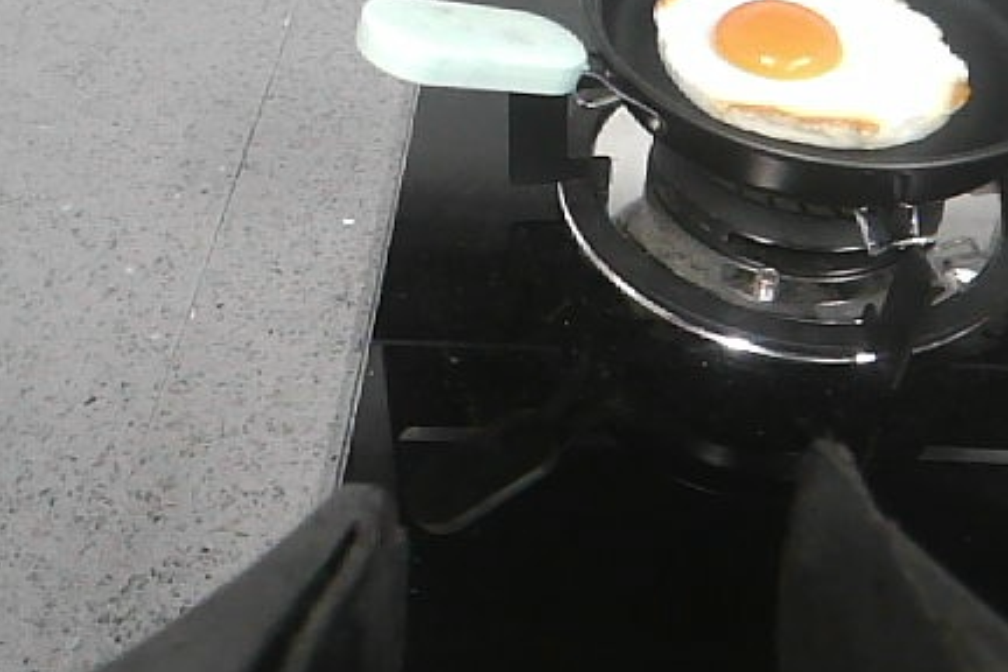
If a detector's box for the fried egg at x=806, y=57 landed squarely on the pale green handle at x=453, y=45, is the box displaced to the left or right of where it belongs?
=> left
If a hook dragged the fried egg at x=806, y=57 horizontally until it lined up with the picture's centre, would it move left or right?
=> left
